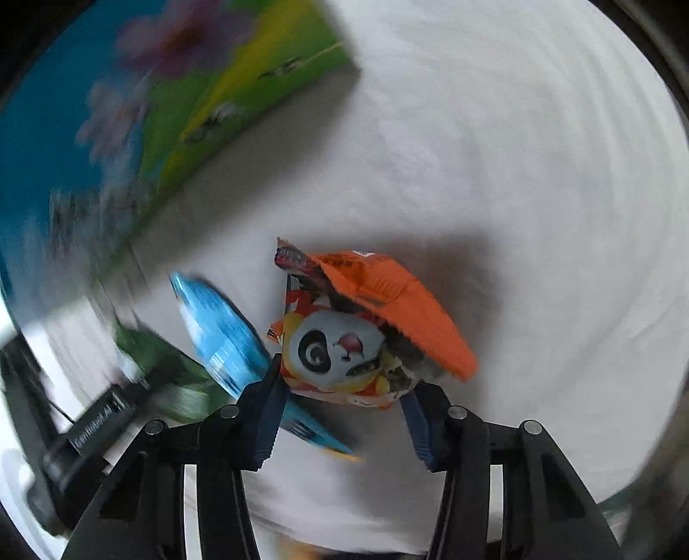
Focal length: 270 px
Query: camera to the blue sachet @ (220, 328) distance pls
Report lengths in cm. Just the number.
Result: 12.8
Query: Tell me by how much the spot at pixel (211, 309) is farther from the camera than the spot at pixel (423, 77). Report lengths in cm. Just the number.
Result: 4.8
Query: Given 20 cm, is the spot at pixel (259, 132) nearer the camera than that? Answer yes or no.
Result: Yes.
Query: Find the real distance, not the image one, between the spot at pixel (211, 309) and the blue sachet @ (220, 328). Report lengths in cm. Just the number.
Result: 1.1
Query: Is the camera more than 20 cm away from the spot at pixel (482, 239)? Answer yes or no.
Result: No.
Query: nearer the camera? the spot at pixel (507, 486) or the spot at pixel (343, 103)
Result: spot at pixel (507, 486)
